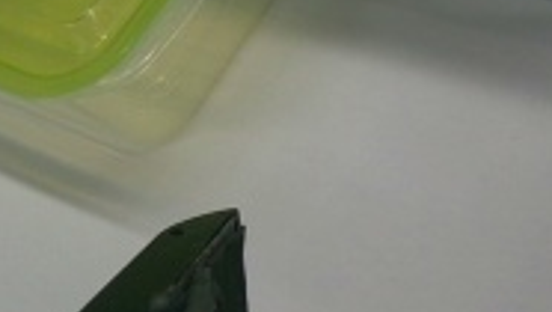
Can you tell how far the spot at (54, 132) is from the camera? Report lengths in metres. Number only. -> 0.245
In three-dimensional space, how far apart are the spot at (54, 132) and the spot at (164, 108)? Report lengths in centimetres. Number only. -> 4.0
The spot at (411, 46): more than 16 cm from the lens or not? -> Yes
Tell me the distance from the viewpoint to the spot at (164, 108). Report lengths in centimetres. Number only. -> 23.4
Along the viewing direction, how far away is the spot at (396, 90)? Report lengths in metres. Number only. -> 0.207
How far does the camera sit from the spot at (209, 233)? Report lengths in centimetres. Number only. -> 9.4
